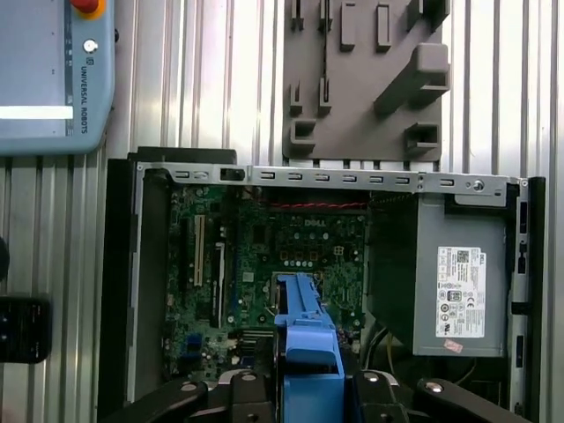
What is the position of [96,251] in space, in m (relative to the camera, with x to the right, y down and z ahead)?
(-0.240, 0.047, 0.447)

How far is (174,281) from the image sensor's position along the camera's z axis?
1.412 feet

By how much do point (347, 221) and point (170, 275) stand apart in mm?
231

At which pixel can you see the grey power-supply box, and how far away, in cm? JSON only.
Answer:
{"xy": [463, 282], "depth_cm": 29.8}

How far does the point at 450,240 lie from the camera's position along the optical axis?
11.74 inches

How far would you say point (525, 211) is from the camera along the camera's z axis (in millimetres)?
290

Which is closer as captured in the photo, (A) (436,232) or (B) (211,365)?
(A) (436,232)

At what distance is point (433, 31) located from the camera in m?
0.451

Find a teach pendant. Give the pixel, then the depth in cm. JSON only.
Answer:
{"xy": [53, 71], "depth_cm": 41.6}

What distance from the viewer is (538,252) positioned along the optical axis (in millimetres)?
286

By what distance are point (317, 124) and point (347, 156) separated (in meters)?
0.056

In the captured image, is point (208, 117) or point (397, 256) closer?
point (397, 256)

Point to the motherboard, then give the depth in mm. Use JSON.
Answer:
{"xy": [282, 256], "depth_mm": 430}

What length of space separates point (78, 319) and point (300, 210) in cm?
32.0

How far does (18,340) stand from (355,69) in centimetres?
54.6

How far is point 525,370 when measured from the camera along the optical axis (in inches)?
11.32

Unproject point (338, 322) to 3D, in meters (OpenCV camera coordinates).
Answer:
(0.071, 0.134, 0.436)

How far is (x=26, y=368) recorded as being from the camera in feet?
1.456

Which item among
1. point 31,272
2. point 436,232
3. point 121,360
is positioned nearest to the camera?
point 121,360

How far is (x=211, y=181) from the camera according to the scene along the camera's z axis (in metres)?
0.279
